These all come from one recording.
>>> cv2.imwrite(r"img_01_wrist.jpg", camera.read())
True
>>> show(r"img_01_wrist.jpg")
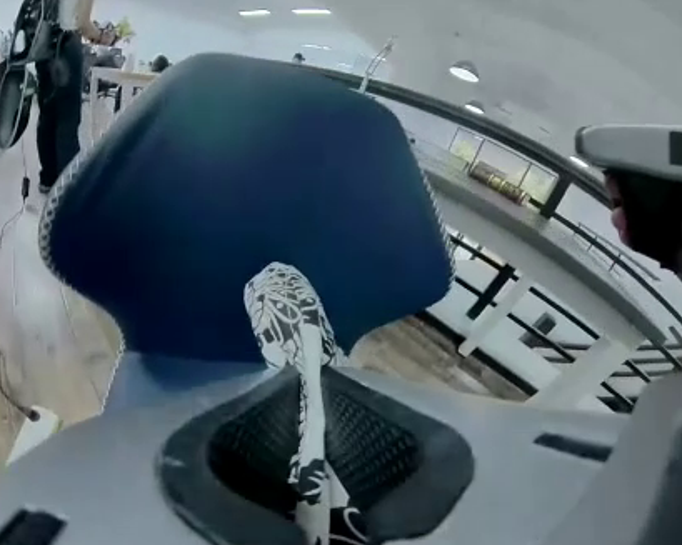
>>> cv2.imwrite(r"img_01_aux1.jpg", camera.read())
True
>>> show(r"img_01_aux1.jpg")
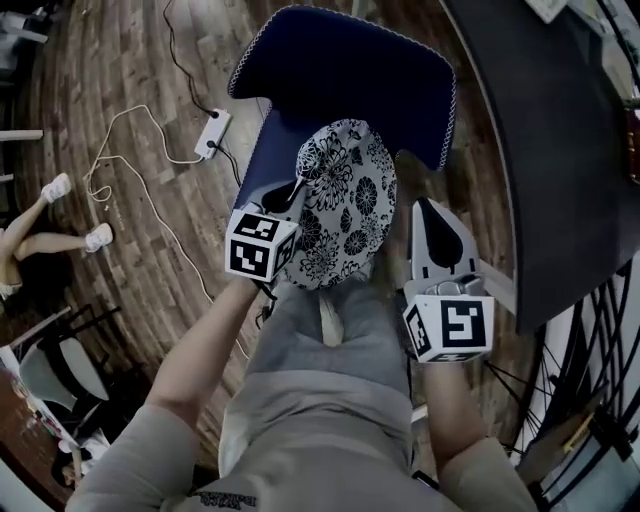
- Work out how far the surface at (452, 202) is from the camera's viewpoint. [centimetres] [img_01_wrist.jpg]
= 64.1
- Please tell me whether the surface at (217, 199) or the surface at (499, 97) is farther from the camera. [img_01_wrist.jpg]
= surface at (499, 97)
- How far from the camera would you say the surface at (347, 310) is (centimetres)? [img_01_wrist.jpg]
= 32.8
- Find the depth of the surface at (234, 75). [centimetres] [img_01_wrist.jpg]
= 17.4
